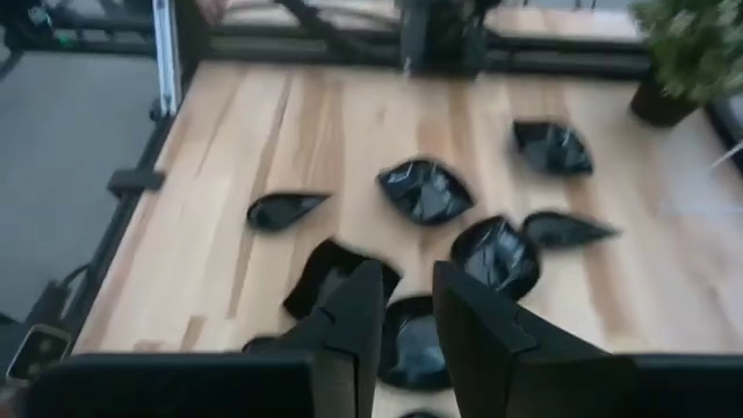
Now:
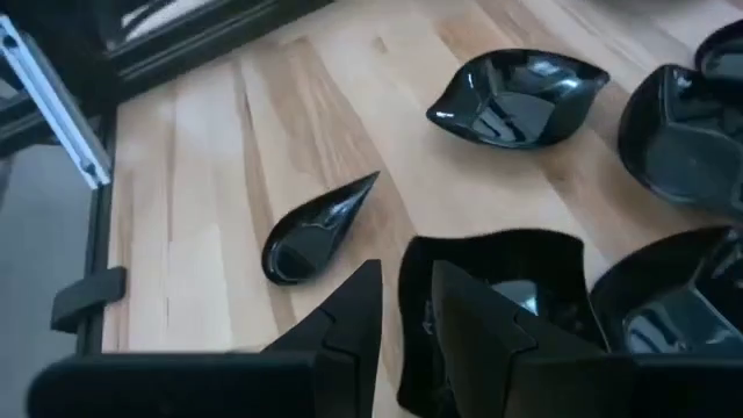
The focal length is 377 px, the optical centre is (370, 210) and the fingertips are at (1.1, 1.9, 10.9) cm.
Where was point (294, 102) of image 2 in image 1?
[312, 123]
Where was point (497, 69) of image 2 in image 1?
[425, 171]
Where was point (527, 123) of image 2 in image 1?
[425, 208]
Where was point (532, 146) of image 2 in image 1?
[421, 223]
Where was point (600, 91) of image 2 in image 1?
[467, 210]
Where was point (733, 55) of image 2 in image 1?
[537, 227]
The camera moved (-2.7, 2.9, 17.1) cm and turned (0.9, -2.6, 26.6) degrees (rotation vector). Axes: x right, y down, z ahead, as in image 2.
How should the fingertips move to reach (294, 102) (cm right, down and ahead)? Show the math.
In image 1: (312, 123)
Lens distortion: small
Without the rotation = (312, 123) rotated by (-0.9, 2.6, -26.6) degrees = (298, 161)
Parallax in y = 161 - 102 = 59 px
Pixels from centre = 161 - 210 = -49 px
Depth = (focal length × move down - pixels from centre × move ahead) / parallax = (377 × 2.9 - (-49) × 17.1) / 59 = (1093.3 - (-837.9)) / 59 = 1931.2 / 59 = 32.7 cm
Right of the camera = (x - centre x) × depth / focal length = (294 - 370) × 32.7 / 377 = -6.6 cm
Down from the camera = (y - centre y) × depth / focal length = (102 - 210) × 32.7 / 377 = -9.4 cm
Offset = (right, down, depth) - fingertips = (-6.6, -9.4, 32.7) - (1.1, 1.9, 10.9) = (-7.7, -11.3, 21.8) cm
If I closed now, would that point be between the fingertips? no
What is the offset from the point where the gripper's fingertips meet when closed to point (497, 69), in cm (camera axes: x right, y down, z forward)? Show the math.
In image 1: (425, 171)
Lens distortion: small
Without the rotation = (425, 171) rotated by (-0.9, 2.6, -26.6) degrees = (420, 152)
Parallax in y = 152 - 69 = 83 px
Pixels from centre = 152 - 210 = -58 px
Depth = (focal length × move down - pixels from centre × move ahead) / parallax = (377 × 2.9 - (-58) × 17.1) / 83 = (1093.3 - (-991.8)) / 83 = 2085.1 / 83 = 25.1 cm
Right of the camera = (x - centre x) × depth / focal length = (497 - 370) × 25.1 / 377 = 8.5 cm
Down from the camera = (y - centre y) × depth / focal length = (69 - 210) × 25.1 / 377 = -9.4 cm
Offset = (right, down, depth) - fingertips = (8.5, -9.4, 25.1) - (1.1, 1.9, 10.9) = (7.4, -11.3, 14.2) cm
If I closed now, would that point be between the fingertips? no
